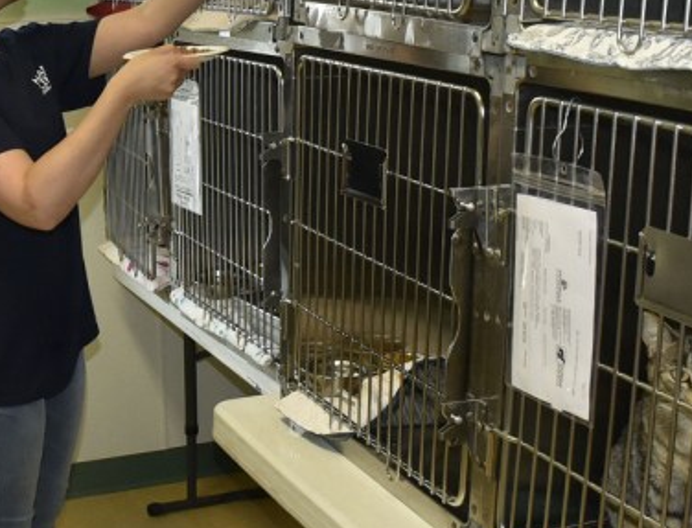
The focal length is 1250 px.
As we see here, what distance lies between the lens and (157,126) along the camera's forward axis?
8.21ft

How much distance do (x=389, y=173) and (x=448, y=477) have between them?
1.30 ft

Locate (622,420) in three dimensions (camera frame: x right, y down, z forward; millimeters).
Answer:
(351, 199, 1623)

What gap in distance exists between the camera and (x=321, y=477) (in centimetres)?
169

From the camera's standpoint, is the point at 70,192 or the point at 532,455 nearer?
the point at 532,455

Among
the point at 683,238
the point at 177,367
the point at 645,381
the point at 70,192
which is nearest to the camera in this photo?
the point at 683,238

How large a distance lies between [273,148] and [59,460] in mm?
676

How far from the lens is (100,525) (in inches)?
124

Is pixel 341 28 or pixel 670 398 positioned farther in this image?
pixel 341 28

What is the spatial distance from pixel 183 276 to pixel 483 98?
1.19 metres

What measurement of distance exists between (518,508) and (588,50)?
1.82 ft

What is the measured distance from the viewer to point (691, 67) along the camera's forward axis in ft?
3.51

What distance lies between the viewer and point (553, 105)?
1.31m

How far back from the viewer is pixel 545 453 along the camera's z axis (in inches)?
58.3

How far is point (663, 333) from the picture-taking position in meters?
1.21

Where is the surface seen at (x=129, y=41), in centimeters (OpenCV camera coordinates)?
(-37, -38, 215)

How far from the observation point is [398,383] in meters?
1.68

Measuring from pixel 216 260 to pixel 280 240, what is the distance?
37 cm

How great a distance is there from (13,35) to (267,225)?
21.0 inches

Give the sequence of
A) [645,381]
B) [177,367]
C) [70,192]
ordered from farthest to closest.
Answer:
[177,367] > [70,192] > [645,381]

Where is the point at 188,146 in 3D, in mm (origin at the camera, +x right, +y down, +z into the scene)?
(-291, -218, 2305)

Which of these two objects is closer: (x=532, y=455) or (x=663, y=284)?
(x=663, y=284)

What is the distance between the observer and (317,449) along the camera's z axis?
1.79 metres
